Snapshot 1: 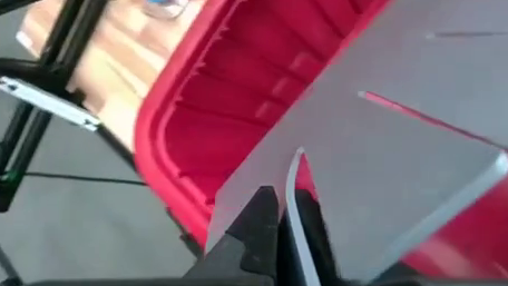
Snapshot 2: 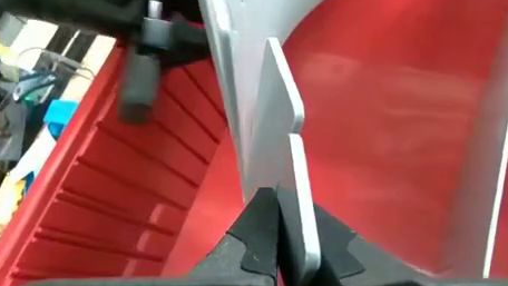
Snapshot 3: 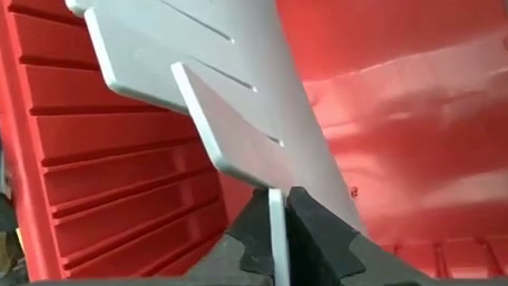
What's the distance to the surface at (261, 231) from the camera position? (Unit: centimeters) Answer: I'd say 7.7 centimeters.
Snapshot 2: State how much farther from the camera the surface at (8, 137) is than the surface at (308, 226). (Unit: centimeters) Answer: Just about 45.4 centimeters.
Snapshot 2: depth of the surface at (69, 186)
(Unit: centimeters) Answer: Close to 24.1 centimeters.
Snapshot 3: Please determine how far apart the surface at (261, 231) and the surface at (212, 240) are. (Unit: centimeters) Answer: roughly 22.4 centimeters
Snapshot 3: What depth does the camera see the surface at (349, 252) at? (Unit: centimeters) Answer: It's about 6.8 centimeters away.
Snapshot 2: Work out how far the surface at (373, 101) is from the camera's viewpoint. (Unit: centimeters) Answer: It's 33.4 centimeters away.
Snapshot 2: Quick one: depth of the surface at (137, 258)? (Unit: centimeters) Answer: It's 30.8 centimeters away.
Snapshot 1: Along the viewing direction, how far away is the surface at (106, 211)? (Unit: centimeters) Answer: Approximately 164.7 centimeters.
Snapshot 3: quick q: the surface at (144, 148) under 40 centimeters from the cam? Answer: yes
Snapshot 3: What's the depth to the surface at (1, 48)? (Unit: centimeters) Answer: About 18.0 centimeters from the camera.
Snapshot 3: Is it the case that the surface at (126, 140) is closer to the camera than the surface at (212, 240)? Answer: yes
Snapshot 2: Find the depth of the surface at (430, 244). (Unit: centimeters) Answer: Estimated at 27.9 centimeters.
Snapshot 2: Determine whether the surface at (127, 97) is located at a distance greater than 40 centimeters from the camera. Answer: no
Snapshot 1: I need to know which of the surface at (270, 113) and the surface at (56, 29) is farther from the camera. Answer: The surface at (56, 29) is the farther one.
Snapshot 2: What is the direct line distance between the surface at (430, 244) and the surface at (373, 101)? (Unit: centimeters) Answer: Roughly 13.0 centimeters.
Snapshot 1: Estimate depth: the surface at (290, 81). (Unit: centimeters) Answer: Maybe 38.3 centimeters.
